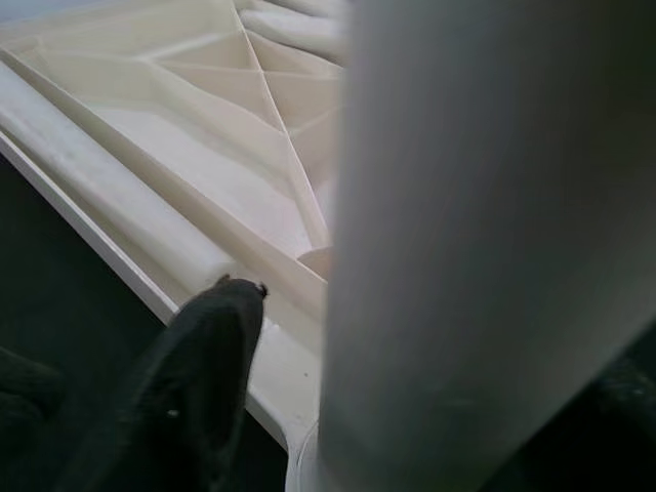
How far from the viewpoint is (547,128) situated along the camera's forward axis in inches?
2.57

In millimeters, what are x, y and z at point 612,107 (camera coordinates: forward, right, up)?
(61, 41, 20)

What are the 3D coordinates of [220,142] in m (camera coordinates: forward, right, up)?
(0.272, -0.072, 0.066)

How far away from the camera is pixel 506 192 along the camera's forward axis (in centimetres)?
7.2

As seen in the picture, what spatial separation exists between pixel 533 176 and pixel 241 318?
58 millimetres

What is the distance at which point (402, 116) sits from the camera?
66 mm

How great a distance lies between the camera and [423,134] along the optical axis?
0.066m

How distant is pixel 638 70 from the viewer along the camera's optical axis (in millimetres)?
51

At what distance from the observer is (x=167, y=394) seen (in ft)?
0.198

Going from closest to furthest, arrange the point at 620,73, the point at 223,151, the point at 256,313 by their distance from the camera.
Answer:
the point at 620,73, the point at 256,313, the point at 223,151

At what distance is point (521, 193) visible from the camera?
7.1 centimetres

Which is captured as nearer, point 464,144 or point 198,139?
point 464,144

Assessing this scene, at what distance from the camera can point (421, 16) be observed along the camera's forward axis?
0.064m

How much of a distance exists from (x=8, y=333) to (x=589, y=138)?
0.236 metres

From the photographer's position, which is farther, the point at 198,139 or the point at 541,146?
the point at 198,139

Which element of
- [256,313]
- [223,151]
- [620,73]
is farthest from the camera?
[223,151]

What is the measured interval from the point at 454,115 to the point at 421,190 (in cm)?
1.3

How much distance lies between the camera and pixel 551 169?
6.9 cm

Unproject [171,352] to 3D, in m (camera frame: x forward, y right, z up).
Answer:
(0.065, -0.025, -0.017)

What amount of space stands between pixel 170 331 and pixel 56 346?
15.5 centimetres

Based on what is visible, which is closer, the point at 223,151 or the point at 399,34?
the point at 399,34
